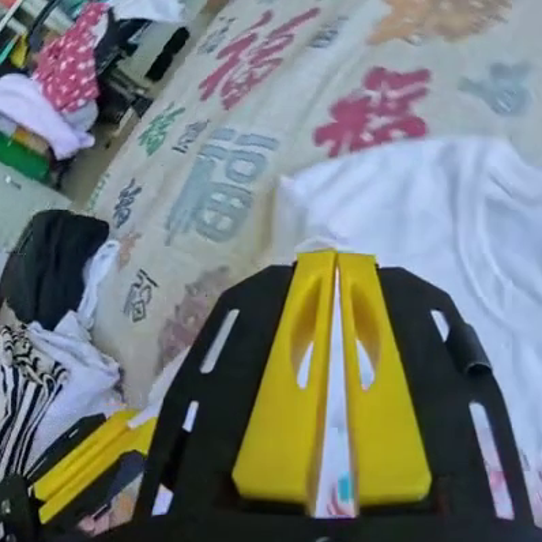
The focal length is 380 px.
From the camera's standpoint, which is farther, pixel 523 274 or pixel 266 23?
pixel 266 23

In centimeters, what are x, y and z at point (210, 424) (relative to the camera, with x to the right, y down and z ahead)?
(-1.2, 3.0, 7.2)

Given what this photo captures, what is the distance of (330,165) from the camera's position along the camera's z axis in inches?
12.97

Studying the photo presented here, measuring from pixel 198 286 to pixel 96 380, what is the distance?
0.519 feet

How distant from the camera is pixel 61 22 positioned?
154.9 centimetres

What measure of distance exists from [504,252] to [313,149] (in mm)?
218

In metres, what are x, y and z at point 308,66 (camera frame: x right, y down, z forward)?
(0.038, -0.246, 0.422)

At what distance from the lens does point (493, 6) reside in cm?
29.5

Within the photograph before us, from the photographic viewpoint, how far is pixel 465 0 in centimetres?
32.1

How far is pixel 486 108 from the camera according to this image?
265 millimetres

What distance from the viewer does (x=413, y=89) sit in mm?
320

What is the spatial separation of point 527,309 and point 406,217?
0.114m

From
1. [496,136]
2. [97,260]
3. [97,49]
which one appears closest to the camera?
[496,136]

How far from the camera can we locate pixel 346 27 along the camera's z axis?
1.360ft

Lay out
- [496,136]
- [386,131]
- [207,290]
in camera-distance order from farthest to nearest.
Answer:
1. [207,290]
2. [386,131]
3. [496,136]

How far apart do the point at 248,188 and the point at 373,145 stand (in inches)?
5.72

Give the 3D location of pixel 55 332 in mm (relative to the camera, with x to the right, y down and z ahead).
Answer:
(-281, 78, 459)

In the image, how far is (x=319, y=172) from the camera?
33.5 cm

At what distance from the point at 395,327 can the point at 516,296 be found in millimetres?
169

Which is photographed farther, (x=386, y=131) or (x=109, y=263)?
(x=109, y=263)

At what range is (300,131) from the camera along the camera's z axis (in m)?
0.391

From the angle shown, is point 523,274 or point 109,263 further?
point 109,263

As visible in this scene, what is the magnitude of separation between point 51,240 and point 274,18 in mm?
472
